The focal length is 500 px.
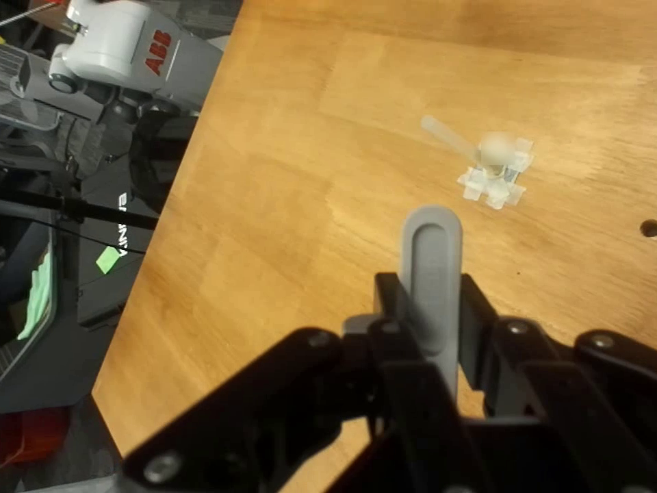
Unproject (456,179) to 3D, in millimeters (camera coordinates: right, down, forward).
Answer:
(90, -47, 352)

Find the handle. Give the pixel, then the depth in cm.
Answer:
(431,274), 15.6 cm

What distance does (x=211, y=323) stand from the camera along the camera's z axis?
528 mm

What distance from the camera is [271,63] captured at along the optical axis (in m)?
0.548

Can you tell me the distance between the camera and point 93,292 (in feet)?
5.276

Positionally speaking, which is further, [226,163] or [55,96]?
[55,96]

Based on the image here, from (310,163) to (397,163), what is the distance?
0.340ft

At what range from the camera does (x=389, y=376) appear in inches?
3.91

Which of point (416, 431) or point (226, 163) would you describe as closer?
point (416, 431)

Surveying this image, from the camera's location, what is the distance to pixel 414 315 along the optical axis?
0.155 meters

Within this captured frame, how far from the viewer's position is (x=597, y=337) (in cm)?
12.1

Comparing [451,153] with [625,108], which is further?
[451,153]

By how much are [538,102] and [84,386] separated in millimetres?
2282

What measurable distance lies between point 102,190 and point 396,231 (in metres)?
1.634

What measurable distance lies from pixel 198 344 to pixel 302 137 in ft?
0.797

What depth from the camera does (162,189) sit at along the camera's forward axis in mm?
1410

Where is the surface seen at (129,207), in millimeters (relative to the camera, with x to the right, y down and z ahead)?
(-635, -126, 1611)

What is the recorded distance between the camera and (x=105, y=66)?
147.7 cm
